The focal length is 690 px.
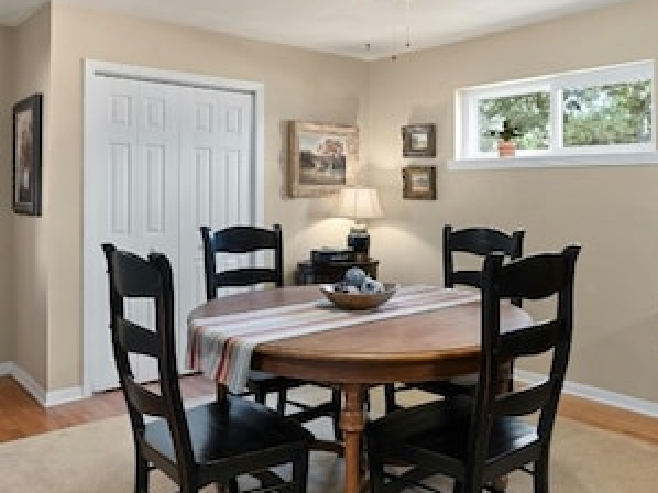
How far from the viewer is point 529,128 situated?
14.5 ft

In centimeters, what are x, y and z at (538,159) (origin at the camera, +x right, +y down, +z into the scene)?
(131, -54, 422)

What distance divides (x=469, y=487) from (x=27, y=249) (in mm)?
3358

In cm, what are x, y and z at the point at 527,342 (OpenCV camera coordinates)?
(58, 28, 198)

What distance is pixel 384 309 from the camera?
8.62ft

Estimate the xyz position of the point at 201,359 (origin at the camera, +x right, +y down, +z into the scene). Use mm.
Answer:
(-410, 365, 2249)

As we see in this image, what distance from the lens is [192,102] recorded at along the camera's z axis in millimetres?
4554

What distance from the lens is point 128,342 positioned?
6.82ft

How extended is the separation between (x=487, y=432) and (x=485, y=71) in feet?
10.4

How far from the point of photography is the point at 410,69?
5.10 metres

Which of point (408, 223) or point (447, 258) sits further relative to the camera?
point (408, 223)

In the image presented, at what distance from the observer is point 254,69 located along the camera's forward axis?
4780mm

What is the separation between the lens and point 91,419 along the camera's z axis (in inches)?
148

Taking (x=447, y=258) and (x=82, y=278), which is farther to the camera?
(x=82, y=278)

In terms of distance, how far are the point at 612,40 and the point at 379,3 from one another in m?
1.34

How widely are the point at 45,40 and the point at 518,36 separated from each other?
2.87 m

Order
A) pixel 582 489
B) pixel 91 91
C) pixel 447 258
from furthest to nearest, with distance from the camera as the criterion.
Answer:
pixel 91 91 → pixel 447 258 → pixel 582 489

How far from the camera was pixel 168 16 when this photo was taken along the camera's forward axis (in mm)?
4187

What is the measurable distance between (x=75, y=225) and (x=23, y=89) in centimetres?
103

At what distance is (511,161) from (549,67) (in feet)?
2.05

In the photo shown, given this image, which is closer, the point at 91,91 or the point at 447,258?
the point at 447,258

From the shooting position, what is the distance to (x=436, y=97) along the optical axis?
4.89m

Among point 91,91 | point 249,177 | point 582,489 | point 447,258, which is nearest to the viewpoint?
point 582,489
